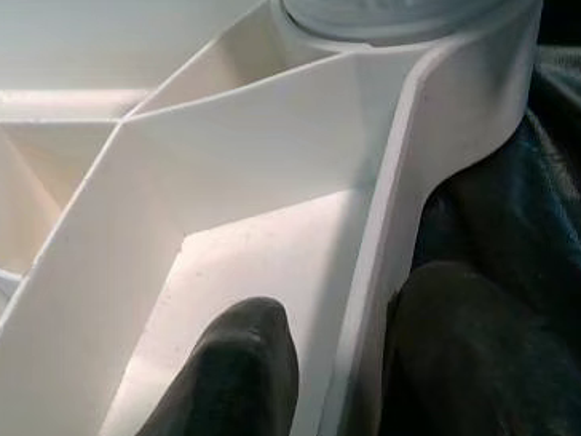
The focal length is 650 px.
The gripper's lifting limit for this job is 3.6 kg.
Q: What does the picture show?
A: Two dark gripper fingers are on either side of the wall of a pale container with several compartments, next to a dark, shiny material.
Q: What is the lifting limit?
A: 3.6 kg
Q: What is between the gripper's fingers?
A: The container's side wall
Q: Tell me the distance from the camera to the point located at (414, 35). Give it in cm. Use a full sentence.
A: The camera's distance to the point located at (414, 35) comes out to 13.3 cm.
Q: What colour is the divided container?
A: The divided container is white.
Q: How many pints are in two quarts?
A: There are four pints in two quarts.
